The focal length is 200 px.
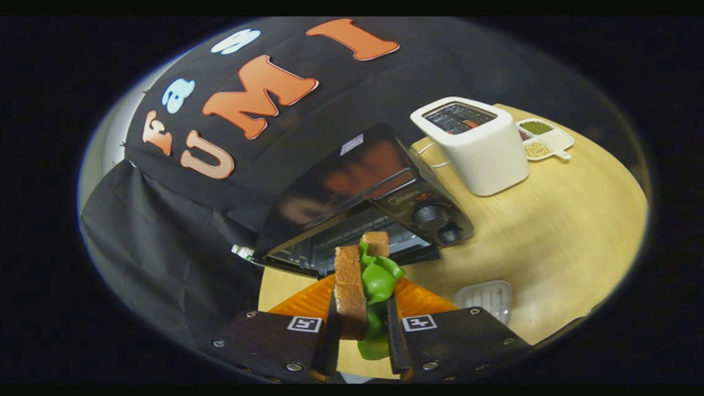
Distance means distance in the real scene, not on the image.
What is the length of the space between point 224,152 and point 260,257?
67.3 centimetres

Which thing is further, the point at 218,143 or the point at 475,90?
the point at 218,143

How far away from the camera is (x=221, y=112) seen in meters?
0.589

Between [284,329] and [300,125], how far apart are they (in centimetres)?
73.7

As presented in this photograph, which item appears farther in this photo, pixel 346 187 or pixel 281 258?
pixel 281 258

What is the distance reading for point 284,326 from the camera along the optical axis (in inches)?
2.45

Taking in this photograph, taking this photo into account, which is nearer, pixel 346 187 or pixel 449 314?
pixel 449 314

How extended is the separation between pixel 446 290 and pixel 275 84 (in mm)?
798

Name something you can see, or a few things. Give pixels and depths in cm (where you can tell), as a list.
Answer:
- pale ridged tray (487,298): 17.7 cm
- black toaster oven (363,194): 20.6 cm
- white pop-up toaster (478,144): 20.4 cm
- wooden table (562,236)
- orange plate (421,299): 9.2 cm
- white divided dish (543,138)

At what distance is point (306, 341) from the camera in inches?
2.08

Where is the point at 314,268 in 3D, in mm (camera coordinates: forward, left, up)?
(445, 94, -196)

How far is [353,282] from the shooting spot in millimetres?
102

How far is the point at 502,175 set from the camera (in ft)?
0.768

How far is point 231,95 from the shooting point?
545mm

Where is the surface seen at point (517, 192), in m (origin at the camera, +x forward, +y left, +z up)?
(0.238, -0.269, 0.015)

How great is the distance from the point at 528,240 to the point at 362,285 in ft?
0.834

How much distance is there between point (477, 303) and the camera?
18.3 centimetres

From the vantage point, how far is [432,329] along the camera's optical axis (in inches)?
2.23
